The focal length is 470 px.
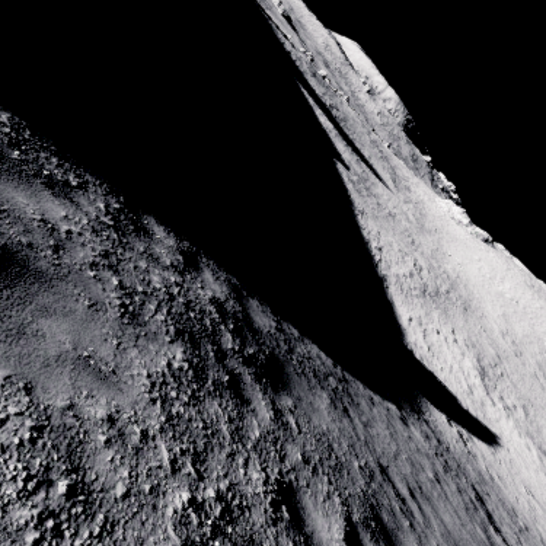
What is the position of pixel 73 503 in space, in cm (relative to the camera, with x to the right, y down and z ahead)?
(-97, 115, 232)

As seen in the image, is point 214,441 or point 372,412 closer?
point 214,441

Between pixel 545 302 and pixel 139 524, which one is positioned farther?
pixel 545 302

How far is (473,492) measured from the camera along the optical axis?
15.0 meters

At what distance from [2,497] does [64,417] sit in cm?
64

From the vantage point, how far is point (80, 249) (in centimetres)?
426

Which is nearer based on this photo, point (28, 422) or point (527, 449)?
point (28, 422)

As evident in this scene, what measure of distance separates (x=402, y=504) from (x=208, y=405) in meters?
4.67

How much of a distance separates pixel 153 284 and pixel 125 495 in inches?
106

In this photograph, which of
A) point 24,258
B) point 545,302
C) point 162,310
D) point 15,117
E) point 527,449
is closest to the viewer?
point 24,258

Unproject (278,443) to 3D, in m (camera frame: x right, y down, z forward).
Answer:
(0.07, 1.81, 4.75)

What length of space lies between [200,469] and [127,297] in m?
1.72

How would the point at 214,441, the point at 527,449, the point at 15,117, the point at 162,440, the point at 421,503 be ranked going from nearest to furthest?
the point at 162,440 < the point at 214,441 < the point at 15,117 < the point at 421,503 < the point at 527,449

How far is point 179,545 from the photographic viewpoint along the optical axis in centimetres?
265

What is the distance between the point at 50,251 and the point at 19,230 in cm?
25

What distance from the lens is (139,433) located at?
3102 mm

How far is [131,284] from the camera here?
4594mm

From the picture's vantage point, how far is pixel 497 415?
31.1 m

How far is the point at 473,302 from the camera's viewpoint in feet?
179

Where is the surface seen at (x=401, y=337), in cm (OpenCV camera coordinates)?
(827, 422, 2882)

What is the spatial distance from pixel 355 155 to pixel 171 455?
67.2m

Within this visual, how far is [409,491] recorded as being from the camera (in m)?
8.07

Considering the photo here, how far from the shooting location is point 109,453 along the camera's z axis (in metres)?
2.76
